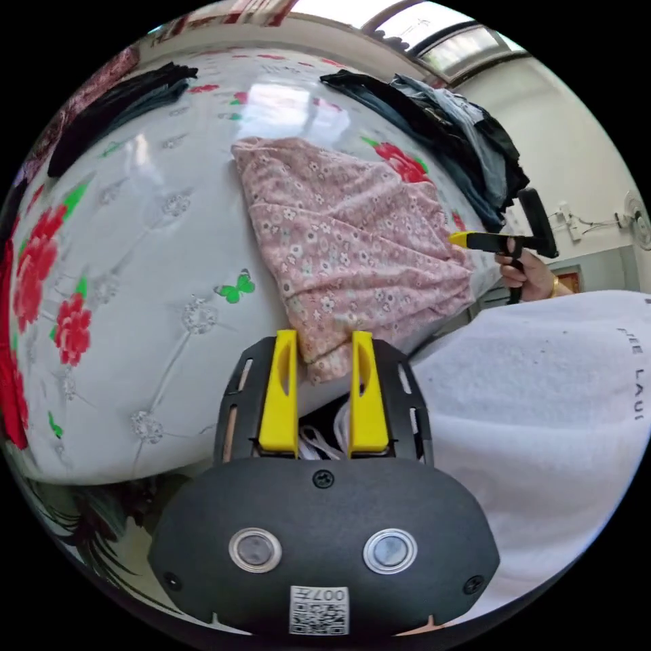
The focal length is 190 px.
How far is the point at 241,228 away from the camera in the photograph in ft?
0.43

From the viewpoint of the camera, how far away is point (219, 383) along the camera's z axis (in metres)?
0.12

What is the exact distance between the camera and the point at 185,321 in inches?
4.23

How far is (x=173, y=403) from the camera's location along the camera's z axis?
10.1 cm

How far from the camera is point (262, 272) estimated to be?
0.444 ft

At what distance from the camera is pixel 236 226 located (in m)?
0.13
